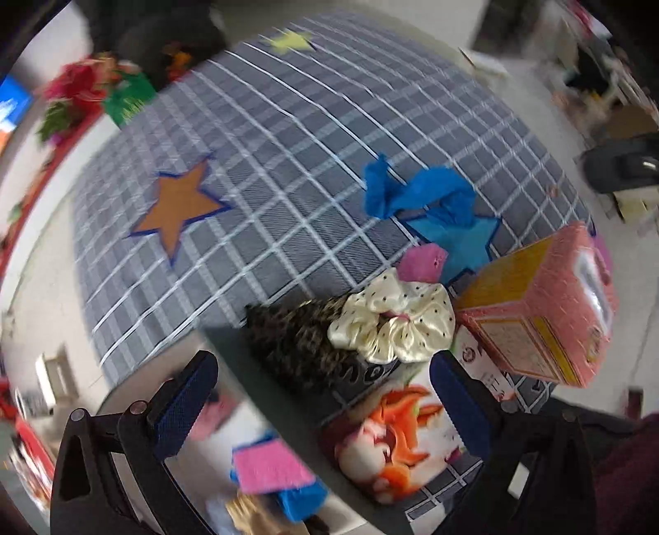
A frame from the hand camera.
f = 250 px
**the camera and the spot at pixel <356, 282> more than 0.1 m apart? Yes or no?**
Yes.

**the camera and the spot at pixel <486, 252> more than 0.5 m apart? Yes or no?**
No.

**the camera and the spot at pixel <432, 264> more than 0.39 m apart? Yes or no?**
No.

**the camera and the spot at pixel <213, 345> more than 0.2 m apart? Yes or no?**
No.

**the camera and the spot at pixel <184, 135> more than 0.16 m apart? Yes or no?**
Yes.

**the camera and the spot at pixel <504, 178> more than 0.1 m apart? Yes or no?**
Yes.

